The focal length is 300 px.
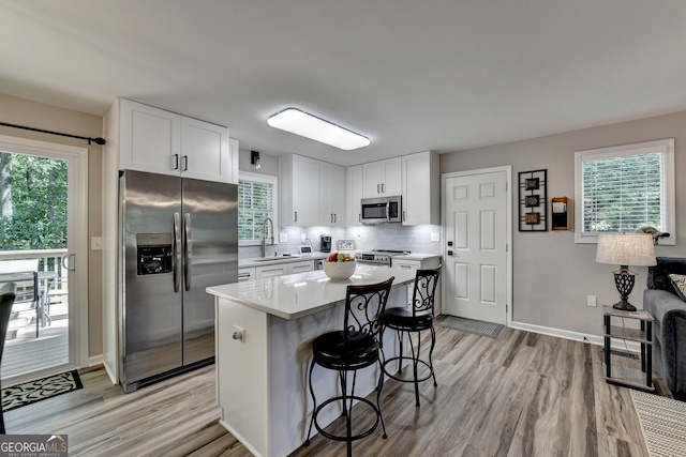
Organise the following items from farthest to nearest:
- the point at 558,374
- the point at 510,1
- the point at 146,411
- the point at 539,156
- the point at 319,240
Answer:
1. the point at 319,240
2. the point at 539,156
3. the point at 558,374
4. the point at 146,411
5. the point at 510,1

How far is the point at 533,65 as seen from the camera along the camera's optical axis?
213 centimetres

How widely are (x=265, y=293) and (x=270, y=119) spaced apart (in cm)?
172

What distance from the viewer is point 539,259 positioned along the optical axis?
3736mm

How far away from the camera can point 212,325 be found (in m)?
3.00

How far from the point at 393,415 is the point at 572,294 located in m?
2.76

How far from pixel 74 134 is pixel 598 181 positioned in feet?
17.8

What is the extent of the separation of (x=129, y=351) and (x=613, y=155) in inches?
201

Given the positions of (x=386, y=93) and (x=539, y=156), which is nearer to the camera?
(x=386, y=93)

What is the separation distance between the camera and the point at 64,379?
105 inches

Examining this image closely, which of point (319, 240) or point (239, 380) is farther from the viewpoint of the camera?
point (319, 240)

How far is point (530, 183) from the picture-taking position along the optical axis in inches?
149

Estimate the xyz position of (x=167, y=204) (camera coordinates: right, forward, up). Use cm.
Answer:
(-157, 271, 21)

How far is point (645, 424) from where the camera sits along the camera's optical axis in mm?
1999

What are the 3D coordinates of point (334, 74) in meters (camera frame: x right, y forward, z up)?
(-0.06, 2.22, 1.13)

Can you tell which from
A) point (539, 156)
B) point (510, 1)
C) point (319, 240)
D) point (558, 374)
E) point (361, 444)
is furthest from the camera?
point (319, 240)

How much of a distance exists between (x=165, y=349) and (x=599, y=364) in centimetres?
402

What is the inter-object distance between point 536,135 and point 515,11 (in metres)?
2.51

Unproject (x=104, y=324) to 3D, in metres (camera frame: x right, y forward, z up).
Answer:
(-2.34, 2.97, -0.95)

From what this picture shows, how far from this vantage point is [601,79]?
7.63 ft

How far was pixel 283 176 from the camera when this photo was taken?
4621 millimetres

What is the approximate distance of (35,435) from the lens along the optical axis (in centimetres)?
195

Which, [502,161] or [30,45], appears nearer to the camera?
[30,45]
